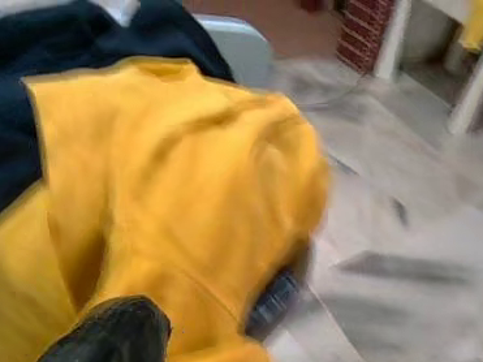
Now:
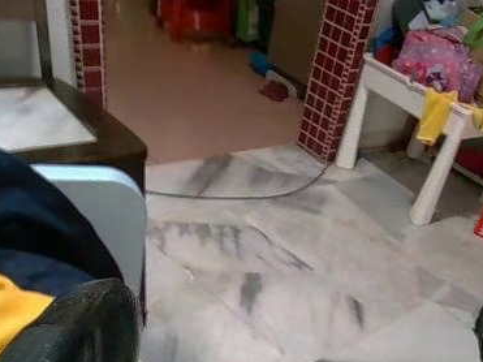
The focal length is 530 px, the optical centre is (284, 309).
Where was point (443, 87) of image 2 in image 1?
out of view
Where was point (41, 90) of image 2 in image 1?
out of view
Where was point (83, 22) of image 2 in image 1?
out of view
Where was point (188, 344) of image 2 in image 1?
hidden
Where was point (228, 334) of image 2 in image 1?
hidden
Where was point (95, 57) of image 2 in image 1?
out of view
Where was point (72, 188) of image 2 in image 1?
[217, 35]
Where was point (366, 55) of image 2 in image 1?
out of view
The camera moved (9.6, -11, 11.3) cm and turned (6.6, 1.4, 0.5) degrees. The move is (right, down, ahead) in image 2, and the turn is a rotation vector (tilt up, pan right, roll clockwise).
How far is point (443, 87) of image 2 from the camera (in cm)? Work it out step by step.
Same point in image 1: out of view, so can't triangulate
Estimated depth ≈ 160.6 cm
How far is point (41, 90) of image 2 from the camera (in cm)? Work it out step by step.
Same point in image 1: out of view, so can't triangulate
Estimated depth ≈ 107.1 cm
